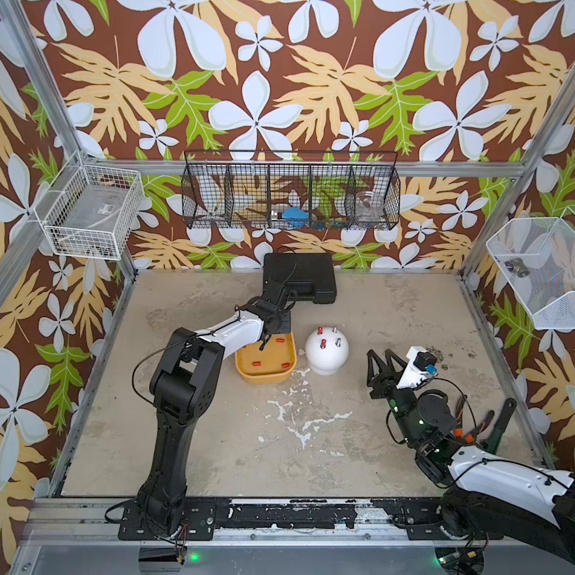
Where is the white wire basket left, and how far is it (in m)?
(101, 220), 0.834 m
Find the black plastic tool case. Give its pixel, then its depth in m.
(285, 275), 1.158 m
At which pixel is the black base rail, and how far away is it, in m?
(200, 519), 0.755 m
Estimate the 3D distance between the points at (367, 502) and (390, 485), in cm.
6.8
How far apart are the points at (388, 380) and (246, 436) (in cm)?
39.0
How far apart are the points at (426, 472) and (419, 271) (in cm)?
79.1
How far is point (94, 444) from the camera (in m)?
0.863
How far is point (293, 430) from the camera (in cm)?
88.3
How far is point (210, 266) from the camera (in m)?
1.261
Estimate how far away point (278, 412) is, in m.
0.911
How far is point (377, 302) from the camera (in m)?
1.138
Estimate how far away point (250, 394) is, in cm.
93.6
